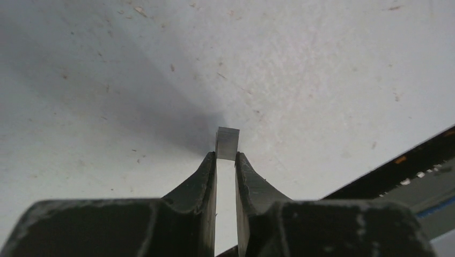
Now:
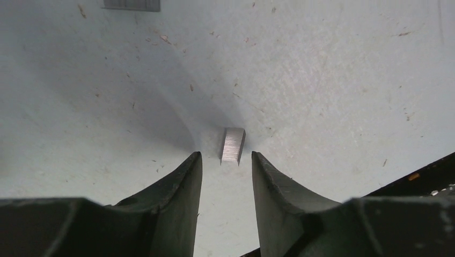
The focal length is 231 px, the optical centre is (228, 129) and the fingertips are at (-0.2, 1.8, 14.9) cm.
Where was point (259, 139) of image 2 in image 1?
[247, 124]
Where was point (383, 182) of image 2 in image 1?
[372, 165]
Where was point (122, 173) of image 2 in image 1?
[99, 165]
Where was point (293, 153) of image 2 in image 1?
[282, 138]
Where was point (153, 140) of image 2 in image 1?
[132, 127]
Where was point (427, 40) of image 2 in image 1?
[417, 15]
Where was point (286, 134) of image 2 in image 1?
[275, 117]
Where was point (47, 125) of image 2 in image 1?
[7, 113]
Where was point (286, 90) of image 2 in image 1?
[274, 70]
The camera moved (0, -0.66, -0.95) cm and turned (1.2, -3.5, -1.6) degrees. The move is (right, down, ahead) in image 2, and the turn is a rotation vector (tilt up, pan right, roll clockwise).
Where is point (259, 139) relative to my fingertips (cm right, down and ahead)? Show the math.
Same point in image 1: (247, 124)
Lens distortion: small
With the camera's turn undone = (247, 124) rotated by (-1.2, 3.5, 1.6) degrees = (261, 130)
Parallax in y = 130 - 139 = -9 px, too small to triangulate
Estimated depth ≈ 15.4 cm
Right of the camera = (x - centre x) × depth / focal length = (259 - 228) × 15.4 / 231 = 2.1 cm
Down from the camera = (y - centre y) × depth / focal length = (139 - 129) × 15.4 / 231 = 0.7 cm
Offset = (right, down, depth) - fingertips = (2.1, 0.7, 15.4) - (-0.2, 1.8, 14.9) = (2.3, -1.1, 0.5) cm
Between the fingers? maybe
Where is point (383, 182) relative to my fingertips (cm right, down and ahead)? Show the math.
Same point in image 1: (372, 165)
Lens distortion: small
With the camera's turn undone = (372, 165) rotated by (-1.2, 3.5, 1.6) degrees = (392, 176)
Parallax in x = 392 - 383 = 9 px, too small to triangulate
Estimated depth ≈ 18.6 cm
Right of the camera = (x - centre x) × depth / focal length = (383 - 228) × 18.6 / 231 = 12.5 cm
Down from the camera = (y - centre y) × depth / focal length = (182 - 129) × 18.6 / 231 = 4.3 cm
Offset = (right, down, depth) - fingertips = (12.5, 4.3, 18.6) - (-0.2, 1.8, 14.9) = (12.7, 2.5, 3.7) cm
Between the fingers? no
